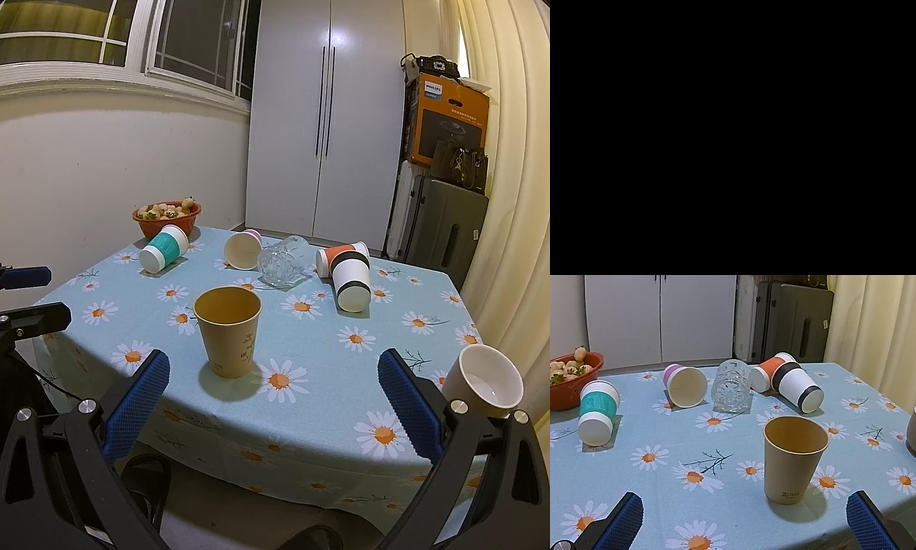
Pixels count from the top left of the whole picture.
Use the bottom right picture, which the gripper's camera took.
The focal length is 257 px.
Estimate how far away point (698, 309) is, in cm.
157.4
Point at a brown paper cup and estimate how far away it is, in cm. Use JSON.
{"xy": [794, 457], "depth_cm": 24.1}
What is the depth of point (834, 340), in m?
1.34
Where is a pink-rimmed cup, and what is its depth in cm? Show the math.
Position in the image: (684, 386)
Opposite edges: (680, 408), (687, 366)
Apparent span = √((687 - 680)² + (408 - 366)²) = 43 px
Physical span ≈ 7.6 cm
Distance from the camera = focal length × physical span / apparent span = 257 × 7.6 / 43 = 45.4 cm
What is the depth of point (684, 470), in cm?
32.9
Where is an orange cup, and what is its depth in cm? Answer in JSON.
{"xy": [770, 371], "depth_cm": 51.1}
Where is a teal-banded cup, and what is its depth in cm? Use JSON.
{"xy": [598, 412], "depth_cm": 33.2}
